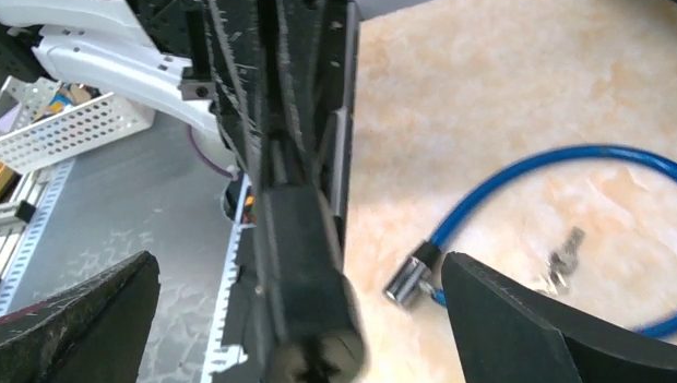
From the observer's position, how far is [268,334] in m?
0.116

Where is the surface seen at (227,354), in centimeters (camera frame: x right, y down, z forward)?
(-10.5, 15.4, 44.1)

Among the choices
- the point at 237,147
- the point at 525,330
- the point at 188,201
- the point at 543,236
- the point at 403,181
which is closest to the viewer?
the point at 525,330

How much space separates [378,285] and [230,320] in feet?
0.496

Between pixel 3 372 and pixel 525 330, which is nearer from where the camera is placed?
pixel 3 372

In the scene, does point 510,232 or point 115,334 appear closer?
point 115,334

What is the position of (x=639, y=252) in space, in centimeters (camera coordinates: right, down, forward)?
(22.7, 4.6, 36.3)

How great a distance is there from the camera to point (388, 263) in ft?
1.436

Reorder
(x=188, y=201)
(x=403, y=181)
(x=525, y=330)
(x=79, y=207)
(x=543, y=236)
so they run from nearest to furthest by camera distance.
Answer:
(x=525, y=330)
(x=543, y=236)
(x=403, y=181)
(x=188, y=201)
(x=79, y=207)

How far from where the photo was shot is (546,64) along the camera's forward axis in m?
0.494

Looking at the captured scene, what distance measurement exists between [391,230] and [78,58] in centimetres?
33.4

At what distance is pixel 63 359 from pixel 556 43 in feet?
1.763

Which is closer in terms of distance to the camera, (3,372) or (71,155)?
(3,372)

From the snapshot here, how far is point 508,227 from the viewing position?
1.356 ft

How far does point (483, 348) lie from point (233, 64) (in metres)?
0.122

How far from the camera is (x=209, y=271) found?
0.507m

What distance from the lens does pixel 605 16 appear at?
1.636 feet

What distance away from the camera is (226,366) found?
43.4 centimetres

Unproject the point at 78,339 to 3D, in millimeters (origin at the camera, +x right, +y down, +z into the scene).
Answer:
(-53, 30, 92)

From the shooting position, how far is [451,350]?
375mm

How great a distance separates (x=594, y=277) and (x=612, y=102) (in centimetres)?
17.5

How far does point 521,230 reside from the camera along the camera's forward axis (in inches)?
16.04

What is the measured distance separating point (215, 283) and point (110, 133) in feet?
1.151
